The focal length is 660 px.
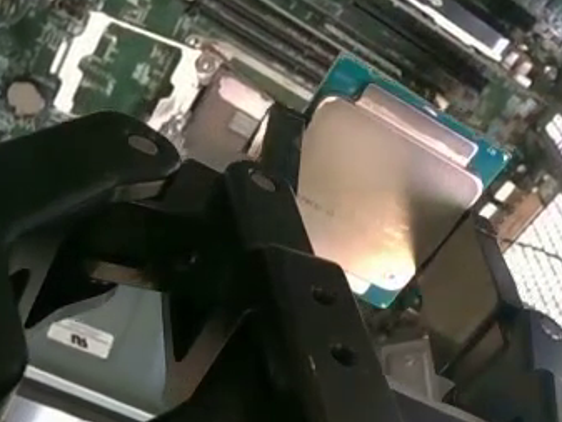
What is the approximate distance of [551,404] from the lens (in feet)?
0.285

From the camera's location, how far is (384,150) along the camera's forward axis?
0.140m

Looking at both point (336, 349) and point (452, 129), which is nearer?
point (336, 349)

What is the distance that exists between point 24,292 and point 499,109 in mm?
333

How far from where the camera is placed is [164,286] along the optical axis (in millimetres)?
107

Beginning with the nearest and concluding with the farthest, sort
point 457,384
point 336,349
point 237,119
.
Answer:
point 336,349, point 457,384, point 237,119

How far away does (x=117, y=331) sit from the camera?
351mm

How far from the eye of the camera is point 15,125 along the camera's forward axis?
405 millimetres

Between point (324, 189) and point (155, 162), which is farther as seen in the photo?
point (324, 189)

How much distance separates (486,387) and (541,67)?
29.4 centimetres

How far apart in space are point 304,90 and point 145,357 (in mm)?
168

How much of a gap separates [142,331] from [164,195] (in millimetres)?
266

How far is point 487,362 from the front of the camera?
0.115m

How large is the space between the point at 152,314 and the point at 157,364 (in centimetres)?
3.8

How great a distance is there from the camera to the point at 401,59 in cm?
36.0

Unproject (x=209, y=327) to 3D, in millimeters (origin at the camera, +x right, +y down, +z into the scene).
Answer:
(-10, 17, 97)

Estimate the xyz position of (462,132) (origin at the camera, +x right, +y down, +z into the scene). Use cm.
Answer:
(3.9, -1.7, 13.8)

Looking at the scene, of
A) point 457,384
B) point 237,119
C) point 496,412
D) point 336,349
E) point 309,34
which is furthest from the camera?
point 237,119

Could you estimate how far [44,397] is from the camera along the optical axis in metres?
0.305

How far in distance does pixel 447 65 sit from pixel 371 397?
0.315 metres

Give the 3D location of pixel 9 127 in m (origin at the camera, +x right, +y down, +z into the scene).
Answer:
(-0.158, -0.049, 0.406)

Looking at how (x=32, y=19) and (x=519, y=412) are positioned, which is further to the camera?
(x=32, y=19)

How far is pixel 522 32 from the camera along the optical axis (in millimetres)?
348
